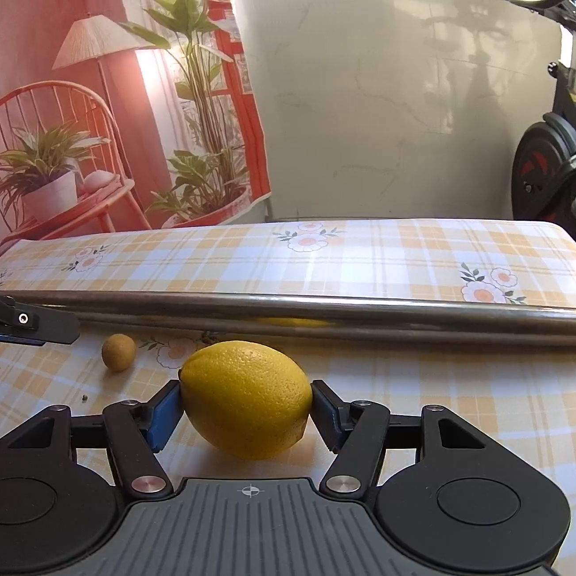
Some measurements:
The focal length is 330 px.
Question: From the camera's view, the brown fruit located at [119, 352] is on which side of the yellow lemon located at [247, 395]: right or left?
A) left B) right
Answer: A

Question: Of the brown fruit located at [119, 352] and the yellow lemon located at [247, 395], is the yellow lemon located at [247, 395] the one that isn't nearer the camera?
A) yes B) no
Answer: B

Question: Someone told to hand over the right one of the brown fruit located at [119, 352] and the yellow lemon located at [247, 395], as seen in this photo, gives the brown fruit located at [119, 352]. Was that wrong?
A) no B) yes
Answer: B

Question: A time-of-flight sensor at the camera times light round trips. Which gives the longer round trip: the yellow lemon located at [247, 395] or the brown fruit located at [119, 352]?
A) the brown fruit B) the yellow lemon
Answer: A

